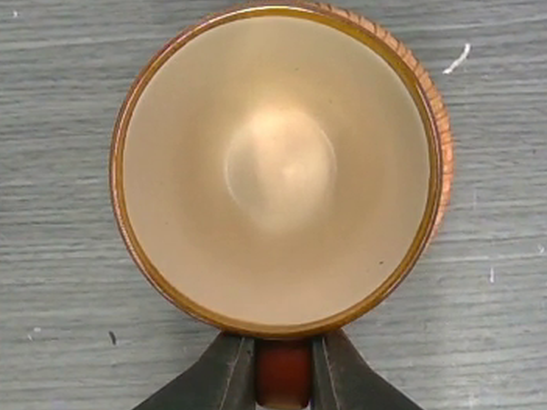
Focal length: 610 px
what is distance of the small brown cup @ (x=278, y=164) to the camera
0.125 meters.
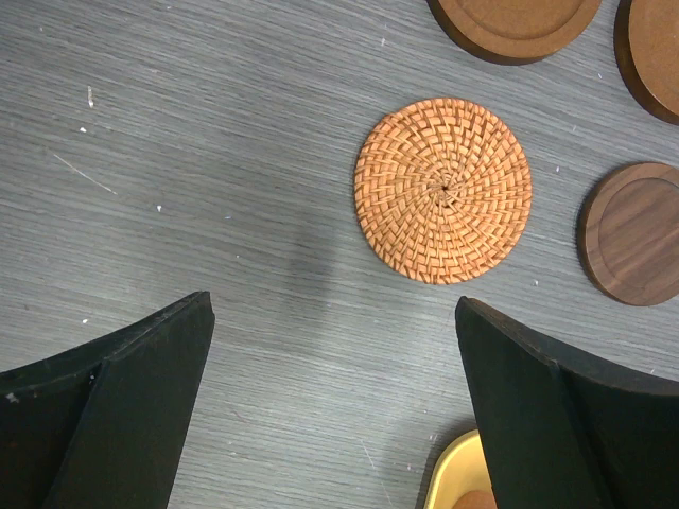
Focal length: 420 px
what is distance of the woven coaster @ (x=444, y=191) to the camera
0.239 meters.
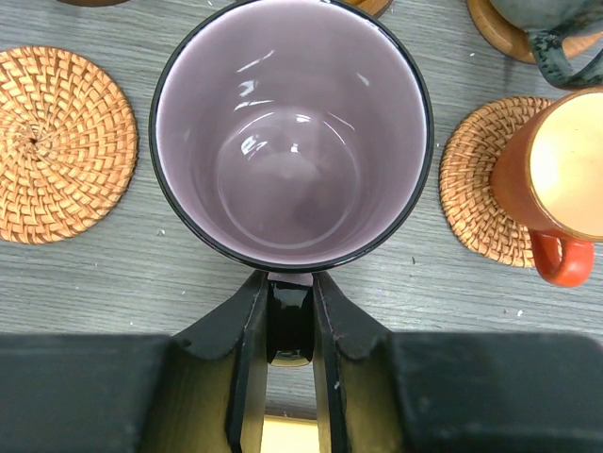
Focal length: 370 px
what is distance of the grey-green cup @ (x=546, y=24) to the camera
0.179 meters.
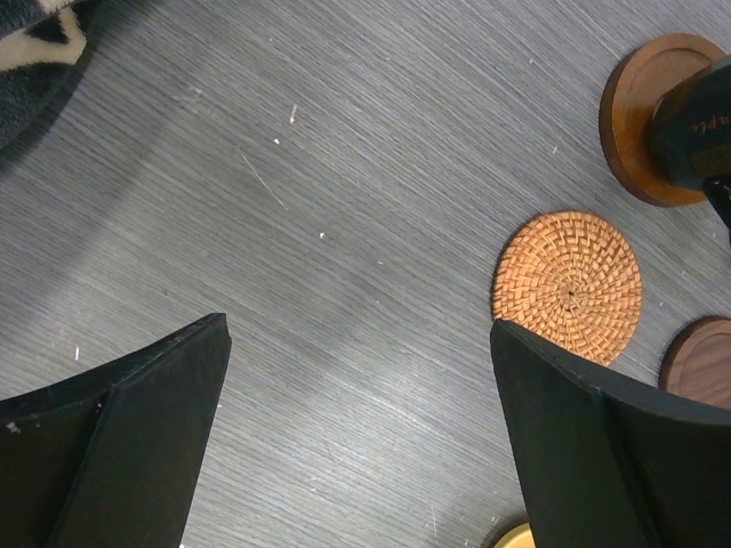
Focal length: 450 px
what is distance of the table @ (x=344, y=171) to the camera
0.249 meters.
